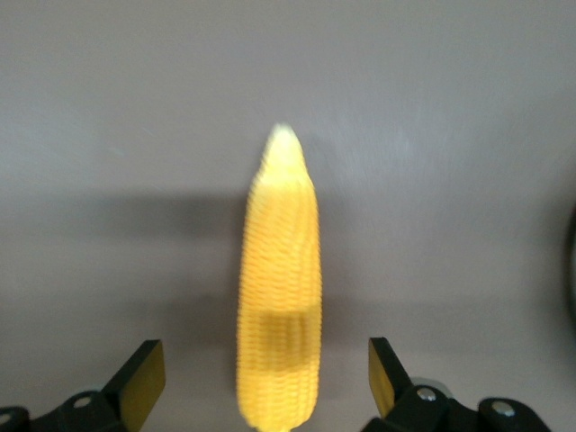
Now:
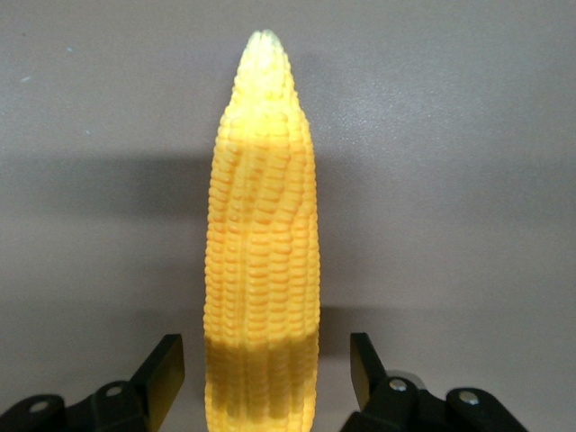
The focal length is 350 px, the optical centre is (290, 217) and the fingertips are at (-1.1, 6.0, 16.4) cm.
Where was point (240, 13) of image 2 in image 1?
[265, 107]
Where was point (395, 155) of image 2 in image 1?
[375, 200]
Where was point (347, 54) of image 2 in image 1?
[339, 136]
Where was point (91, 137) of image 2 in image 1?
[156, 187]
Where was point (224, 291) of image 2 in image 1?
[256, 299]
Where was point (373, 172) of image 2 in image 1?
[360, 212]
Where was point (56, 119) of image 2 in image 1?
[133, 176]
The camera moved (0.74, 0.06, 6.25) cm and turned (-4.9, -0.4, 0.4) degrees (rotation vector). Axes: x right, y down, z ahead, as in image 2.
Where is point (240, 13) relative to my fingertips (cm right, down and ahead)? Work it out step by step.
In image 1: (265, 107)
Lens distortion: small
With the camera's turn undone = (265, 107) rotated by (4.9, 0.4, -0.4) degrees = (266, 73)
Parallax in y = 73 - 13 = 60 px
Pixels from centre = 73 - 217 = -144 px
Depth = (focal length · move down - pixels from centre · move ahead) / parallax = (350 · 0.06 - (-144) · 6.25) / 60 = (21 - (-900)) / 60 = 921 / 60 = 15.3 cm
Right of the camera = (x - centre x) · depth / focal length = (240 - 290) · 15.3 / 350 = -2.2 cm
Down from the camera = (y - centre y) · depth / focal length = (13 - 217) · 15.3 / 350 = -8.9 cm
Offset = (right, down, depth) - fingertips = (-2.2, -8.9, 15.3) - (-1.1, 6.0, 16.4) = (-1.1, -14.9, -1.1) cm
Between the fingers? no
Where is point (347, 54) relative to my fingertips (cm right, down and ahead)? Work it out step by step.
In image 1: (339, 136)
Lens distortion: small
With the camera's turn undone = (339, 136) rotated by (4.9, 0.4, -0.4) degrees = (342, 103)
Parallax in y = 103 - 54 = 49 px
Pixels from centre = 103 - 217 = -114 px
Depth = (focal length · move down - pixels from centre · move ahead) / parallax = (350 · 0.06 - (-114) · 6.25) / 49 = (21 - (-712.5)) / 49 = 733.5 / 49 = 15.0 cm
Right of the camera = (x - centre x) · depth / focal length = (347 - 290) · 15.0 / 350 = 2.4 cm
Down from the camera = (y - centre y) · depth / focal length = (54 - 217) · 15.0 / 350 = -7.0 cm
Offset = (right, down, depth) - fingertips = (2.4, -7.0, 15.0) - (-1.1, 6.0, 16.4) = (3.5, -13.0, -1.4) cm
Between the fingers? no
